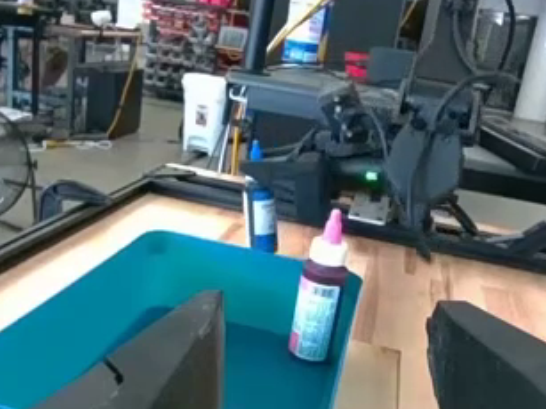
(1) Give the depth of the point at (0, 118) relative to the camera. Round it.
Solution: 230 cm
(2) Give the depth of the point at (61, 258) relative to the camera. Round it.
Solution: 54 cm
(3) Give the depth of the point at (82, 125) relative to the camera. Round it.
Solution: 349 cm
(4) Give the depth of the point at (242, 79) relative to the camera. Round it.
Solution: 101 cm
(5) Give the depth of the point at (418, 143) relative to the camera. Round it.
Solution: 47 cm
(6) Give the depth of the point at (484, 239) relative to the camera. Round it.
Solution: 70 cm
